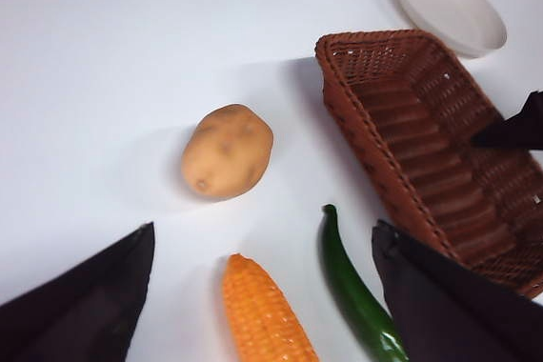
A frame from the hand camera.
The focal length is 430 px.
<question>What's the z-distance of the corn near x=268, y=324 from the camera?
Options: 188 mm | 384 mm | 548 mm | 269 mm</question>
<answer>269 mm</answer>
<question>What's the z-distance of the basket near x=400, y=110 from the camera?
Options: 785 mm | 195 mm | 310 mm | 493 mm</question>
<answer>493 mm</answer>
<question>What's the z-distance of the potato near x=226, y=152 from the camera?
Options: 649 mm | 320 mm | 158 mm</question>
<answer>320 mm</answer>
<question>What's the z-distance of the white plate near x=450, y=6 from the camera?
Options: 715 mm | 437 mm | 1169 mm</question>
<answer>715 mm</answer>
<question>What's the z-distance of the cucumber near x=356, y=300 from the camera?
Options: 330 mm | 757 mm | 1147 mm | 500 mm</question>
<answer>330 mm</answer>
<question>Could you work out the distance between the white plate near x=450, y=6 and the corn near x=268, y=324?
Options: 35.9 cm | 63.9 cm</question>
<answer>63.9 cm</answer>
